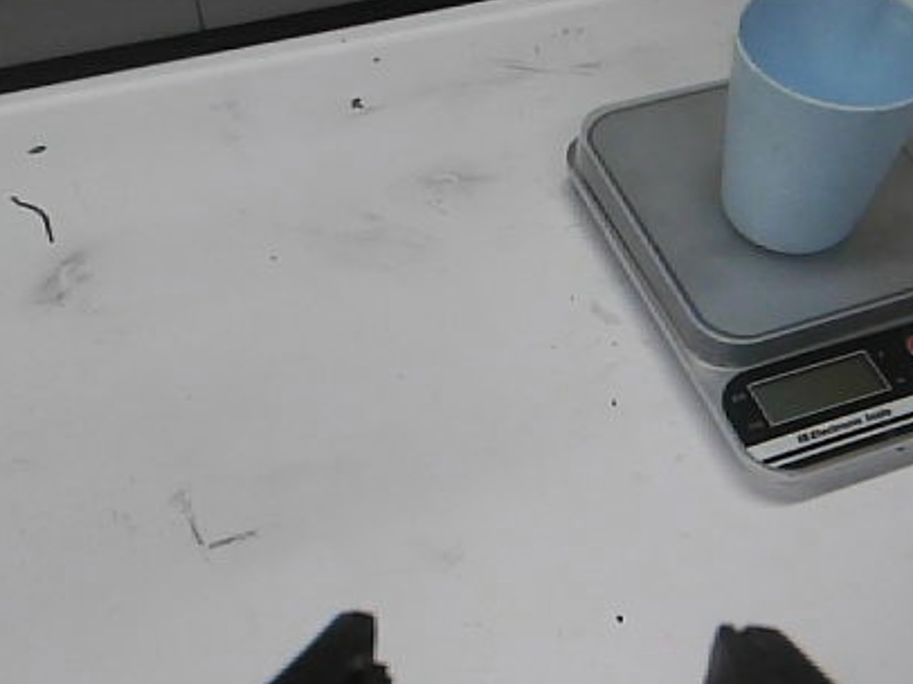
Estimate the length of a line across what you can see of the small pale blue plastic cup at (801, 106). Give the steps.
Physical size ≈ 6.8 cm
Opposite edges: (732, 69), (894, 157)
Size in pixels = √((894 - 732)² + (157 - 69)²) = 184 px
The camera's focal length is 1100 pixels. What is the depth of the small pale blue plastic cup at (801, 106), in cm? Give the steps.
Depth = focal length · physical size / size in pixels = 1100 · 6.8 / 184 = 40.7 cm
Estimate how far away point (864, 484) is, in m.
0.432
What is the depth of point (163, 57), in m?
0.553
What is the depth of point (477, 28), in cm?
58.5
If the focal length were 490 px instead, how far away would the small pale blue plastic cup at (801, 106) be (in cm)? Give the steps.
Depth = focal length · physical size / size in pixels = 490 · 6.8 / 184 = 18.1 cm
